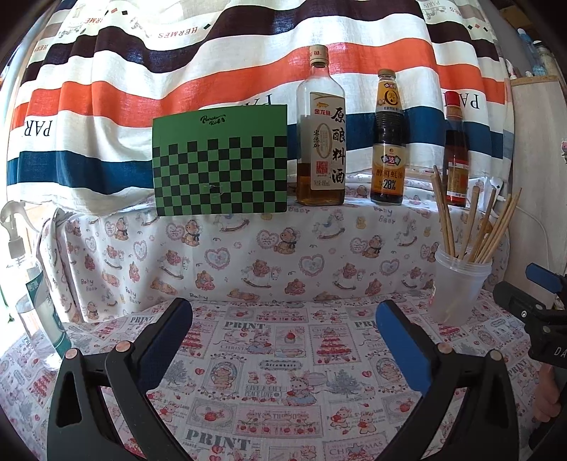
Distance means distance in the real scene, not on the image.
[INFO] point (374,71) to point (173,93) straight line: 35.2 centimeters
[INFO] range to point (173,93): 26.8 centimeters
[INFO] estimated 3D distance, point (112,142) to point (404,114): 48.8 centimeters
